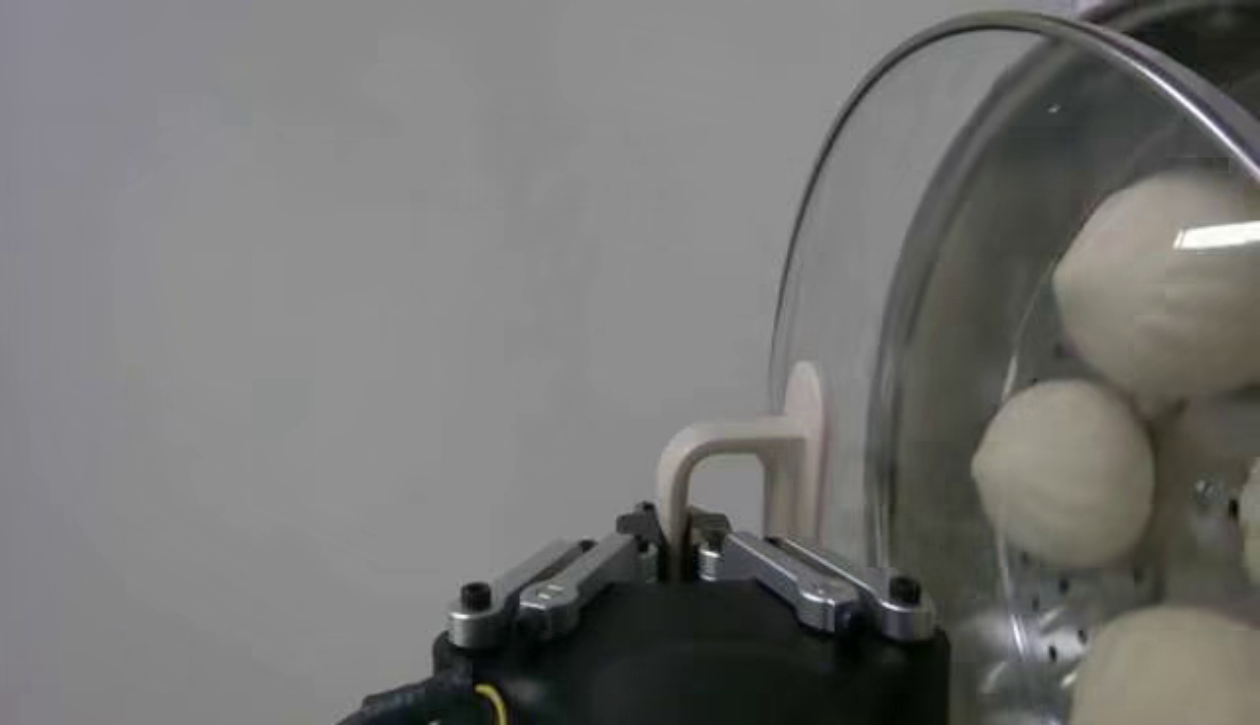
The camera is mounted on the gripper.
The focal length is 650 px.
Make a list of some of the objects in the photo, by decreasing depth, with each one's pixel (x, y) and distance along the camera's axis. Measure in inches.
- white steamed bun: [1064, 469], 10.1 in
- white steamed bun: [1160, 312], 8.0 in
- white steamed bun: [1154, 664], 7.8 in

